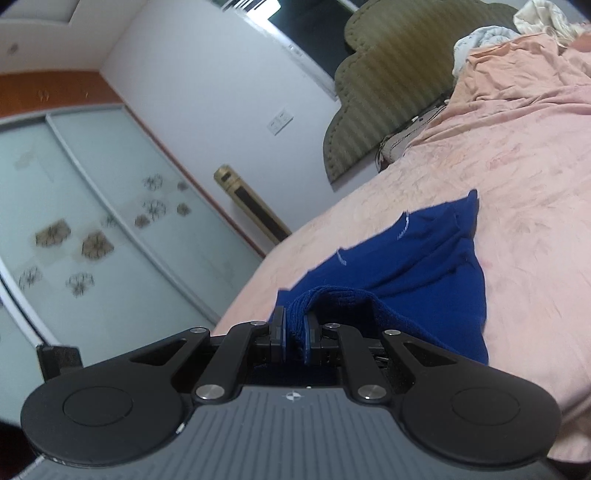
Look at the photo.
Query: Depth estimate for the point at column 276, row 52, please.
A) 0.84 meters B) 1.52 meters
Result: B
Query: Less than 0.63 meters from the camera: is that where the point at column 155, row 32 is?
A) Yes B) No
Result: B
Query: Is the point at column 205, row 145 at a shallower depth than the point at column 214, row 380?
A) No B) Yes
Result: A
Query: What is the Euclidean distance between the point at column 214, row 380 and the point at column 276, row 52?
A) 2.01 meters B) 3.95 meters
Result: A
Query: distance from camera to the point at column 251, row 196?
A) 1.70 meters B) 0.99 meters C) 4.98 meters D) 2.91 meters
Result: A
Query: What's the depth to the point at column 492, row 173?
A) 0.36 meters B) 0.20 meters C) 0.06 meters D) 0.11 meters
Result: A
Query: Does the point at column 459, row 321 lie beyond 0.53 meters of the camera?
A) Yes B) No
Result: B
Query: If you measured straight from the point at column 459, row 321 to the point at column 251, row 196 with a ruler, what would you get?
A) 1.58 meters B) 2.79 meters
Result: A
